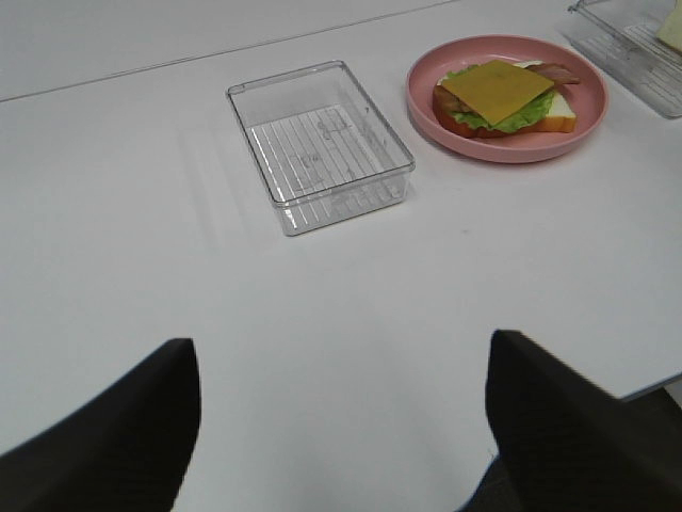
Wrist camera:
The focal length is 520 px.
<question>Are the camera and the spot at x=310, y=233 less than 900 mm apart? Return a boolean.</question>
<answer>True</answer>
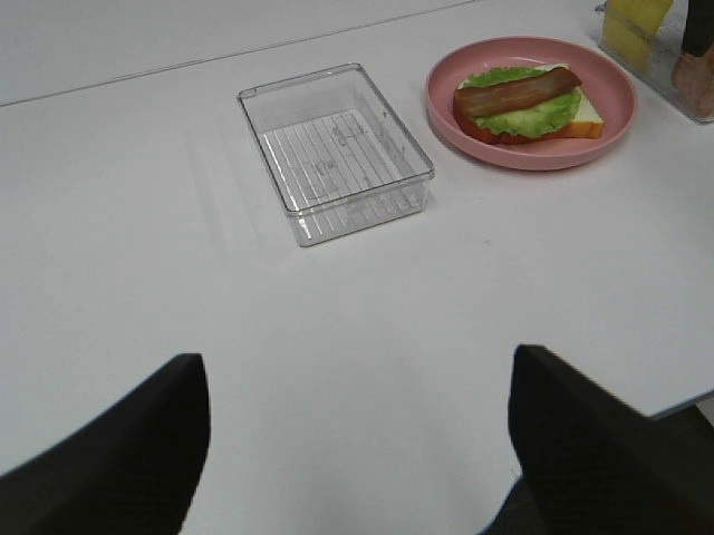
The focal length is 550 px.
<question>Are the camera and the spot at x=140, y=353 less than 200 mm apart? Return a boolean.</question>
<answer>False</answer>
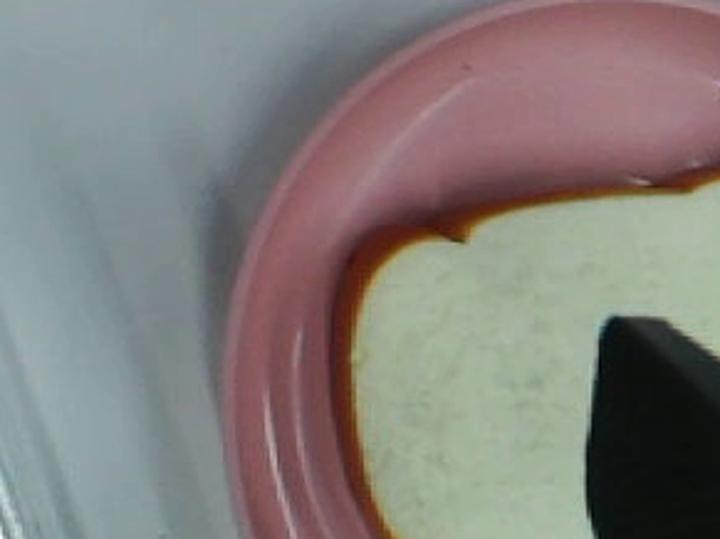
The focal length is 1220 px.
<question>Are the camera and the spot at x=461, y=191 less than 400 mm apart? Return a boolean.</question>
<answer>True</answer>
